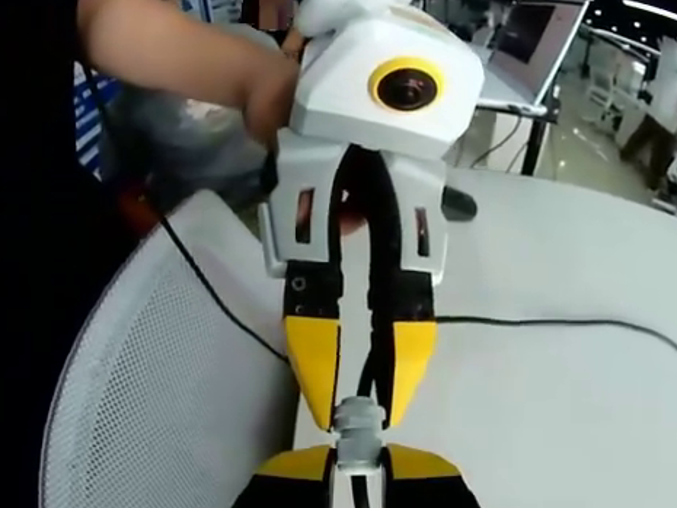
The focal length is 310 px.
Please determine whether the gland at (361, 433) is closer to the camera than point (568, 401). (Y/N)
Y.

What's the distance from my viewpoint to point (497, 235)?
40.1 cm.

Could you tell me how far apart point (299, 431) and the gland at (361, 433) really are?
16.4 cm.

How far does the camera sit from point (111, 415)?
15.2 cm.

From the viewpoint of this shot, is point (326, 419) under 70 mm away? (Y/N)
N.

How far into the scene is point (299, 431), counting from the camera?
23.8 cm.

